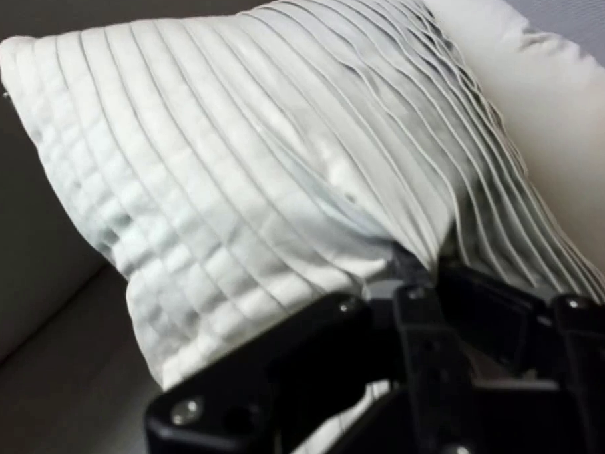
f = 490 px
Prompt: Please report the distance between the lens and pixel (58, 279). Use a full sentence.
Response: Along the camera's viewing axis, pixel (58, 279) is 49.4 centimeters out.

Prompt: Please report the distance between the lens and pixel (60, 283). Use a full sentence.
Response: Along the camera's viewing axis, pixel (60, 283) is 50.0 centimeters out.

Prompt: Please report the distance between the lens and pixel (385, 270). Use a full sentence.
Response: Along the camera's viewing axis, pixel (385, 270) is 14.7 centimeters out.

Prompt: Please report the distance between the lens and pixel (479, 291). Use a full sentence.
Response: Along the camera's viewing axis, pixel (479, 291) is 12.7 centimeters out.

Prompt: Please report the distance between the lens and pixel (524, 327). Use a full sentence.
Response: Along the camera's viewing axis, pixel (524, 327) is 10.3 centimeters out.

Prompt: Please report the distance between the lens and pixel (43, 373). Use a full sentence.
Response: Along the camera's viewing axis, pixel (43, 373) is 49.2 centimeters out.

